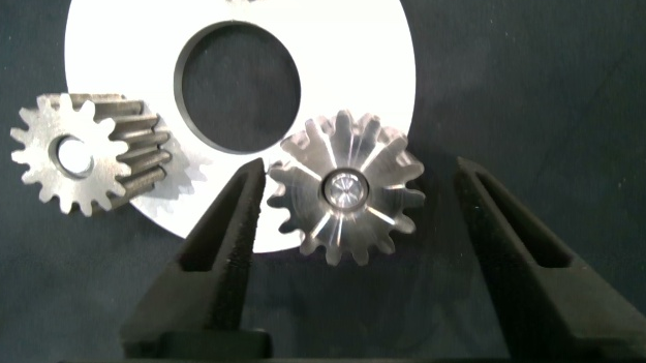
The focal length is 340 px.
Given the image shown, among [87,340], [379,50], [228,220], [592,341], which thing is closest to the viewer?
[592,341]

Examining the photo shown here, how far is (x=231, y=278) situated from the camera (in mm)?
81

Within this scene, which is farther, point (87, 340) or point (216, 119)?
point (87, 340)

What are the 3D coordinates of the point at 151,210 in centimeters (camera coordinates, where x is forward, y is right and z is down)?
(14.5, -7.4, 1.2)

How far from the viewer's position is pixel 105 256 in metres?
0.16

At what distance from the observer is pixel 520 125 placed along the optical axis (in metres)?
0.13

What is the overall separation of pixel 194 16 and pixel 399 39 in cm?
7.5

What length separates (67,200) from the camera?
0.380ft

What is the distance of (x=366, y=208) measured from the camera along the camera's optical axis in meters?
0.11

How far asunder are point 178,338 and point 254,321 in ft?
0.36

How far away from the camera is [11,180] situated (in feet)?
0.52

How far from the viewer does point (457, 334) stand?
0.522 feet

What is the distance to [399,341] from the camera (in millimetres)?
162

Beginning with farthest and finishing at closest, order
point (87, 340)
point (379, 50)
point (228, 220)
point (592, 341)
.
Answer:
point (87, 340) > point (379, 50) > point (228, 220) > point (592, 341)

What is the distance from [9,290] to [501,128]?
24.8cm

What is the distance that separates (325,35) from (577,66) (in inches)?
3.81

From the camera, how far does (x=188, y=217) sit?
0.474ft

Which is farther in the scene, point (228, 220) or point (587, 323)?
point (228, 220)

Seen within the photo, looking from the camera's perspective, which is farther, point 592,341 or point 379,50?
point 379,50

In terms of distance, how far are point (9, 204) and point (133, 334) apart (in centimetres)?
14.8

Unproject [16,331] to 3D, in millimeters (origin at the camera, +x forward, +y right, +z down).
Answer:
(179, -162, 79)

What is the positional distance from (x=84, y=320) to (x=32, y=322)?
2.9cm

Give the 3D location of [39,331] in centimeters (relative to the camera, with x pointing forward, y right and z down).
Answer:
(17.8, -15.0, 7.9)
